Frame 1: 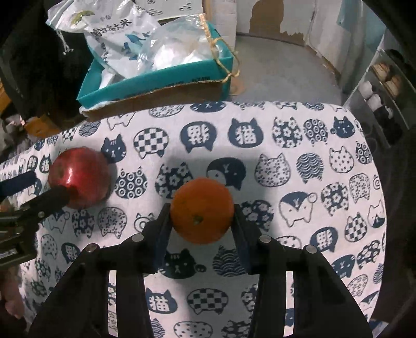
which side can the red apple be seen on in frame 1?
Left
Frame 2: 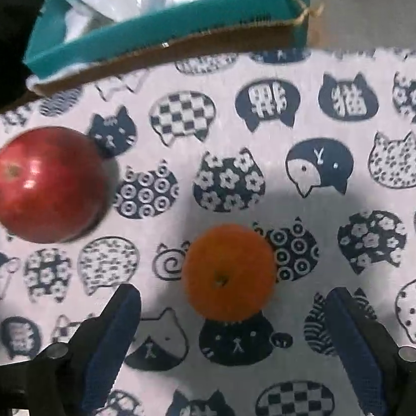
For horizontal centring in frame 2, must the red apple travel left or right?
Right
